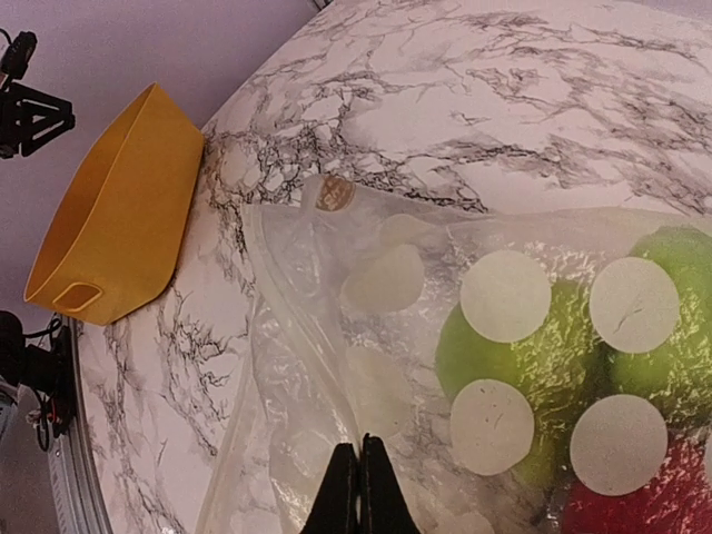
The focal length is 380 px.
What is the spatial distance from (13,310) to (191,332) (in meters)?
0.542

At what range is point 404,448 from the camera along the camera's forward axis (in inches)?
7.11

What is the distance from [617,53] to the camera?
21.9cm

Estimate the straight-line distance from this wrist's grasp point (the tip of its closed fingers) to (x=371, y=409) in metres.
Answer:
0.109

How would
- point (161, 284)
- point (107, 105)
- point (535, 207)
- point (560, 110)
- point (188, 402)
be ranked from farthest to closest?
point (107, 105)
point (161, 284)
point (188, 402)
point (560, 110)
point (535, 207)

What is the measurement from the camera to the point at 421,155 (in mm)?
276

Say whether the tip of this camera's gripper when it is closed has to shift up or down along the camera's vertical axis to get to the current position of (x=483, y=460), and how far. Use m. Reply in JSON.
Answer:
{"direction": "down", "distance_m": 0.040}

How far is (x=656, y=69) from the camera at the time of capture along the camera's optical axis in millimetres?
194

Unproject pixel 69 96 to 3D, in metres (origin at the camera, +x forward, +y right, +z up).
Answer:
(0.464, -0.447, 0.270)

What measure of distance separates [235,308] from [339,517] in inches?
10.19

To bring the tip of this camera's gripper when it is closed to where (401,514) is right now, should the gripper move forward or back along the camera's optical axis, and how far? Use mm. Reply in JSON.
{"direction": "back", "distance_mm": 32}

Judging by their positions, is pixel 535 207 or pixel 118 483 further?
pixel 118 483

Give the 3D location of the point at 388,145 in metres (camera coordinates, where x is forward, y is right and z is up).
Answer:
(0.301, 0.034, 0.096)

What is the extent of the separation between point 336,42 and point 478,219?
37.6 cm

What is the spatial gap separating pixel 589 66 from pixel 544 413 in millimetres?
256

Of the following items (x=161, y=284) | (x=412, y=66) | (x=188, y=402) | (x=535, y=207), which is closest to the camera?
(x=535, y=207)

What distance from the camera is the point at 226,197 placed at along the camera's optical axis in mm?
400

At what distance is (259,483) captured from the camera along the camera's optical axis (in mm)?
214

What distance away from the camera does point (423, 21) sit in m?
0.378

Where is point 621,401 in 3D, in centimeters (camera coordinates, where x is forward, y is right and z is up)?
(12.4, 11.4, -5.7)

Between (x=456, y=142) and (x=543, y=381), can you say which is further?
(x=456, y=142)

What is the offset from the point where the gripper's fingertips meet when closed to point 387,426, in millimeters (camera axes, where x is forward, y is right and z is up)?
(96, 20, -34)

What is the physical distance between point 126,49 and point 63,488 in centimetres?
65.0

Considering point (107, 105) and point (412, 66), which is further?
point (107, 105)

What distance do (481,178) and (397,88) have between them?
0.151 metres

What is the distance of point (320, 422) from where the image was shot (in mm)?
208

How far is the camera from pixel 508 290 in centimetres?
18.0
